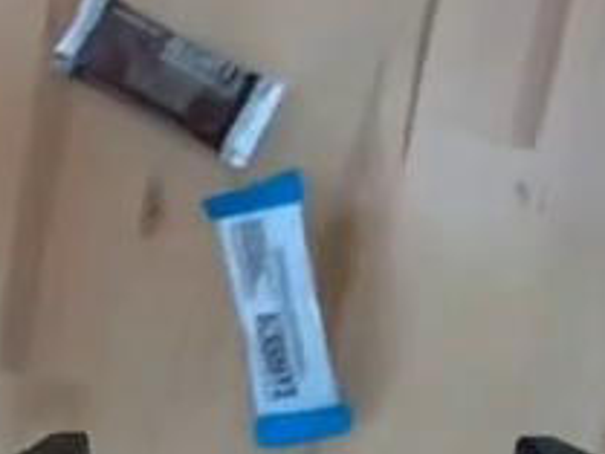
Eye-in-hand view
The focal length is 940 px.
pixel [398, 446] camera depth: 34cm.
pixel [380, 62] camera depth: 33cm.
pixel [531, 65] camera depth: 33cm.
pixel [398, 279] camera depth: 33cm.
pixel [293, 287] camera depth: 32cm.
pixel [117, 82] camera depth: 32cm.
distance camera to pixel [586, 192]: 33cm.
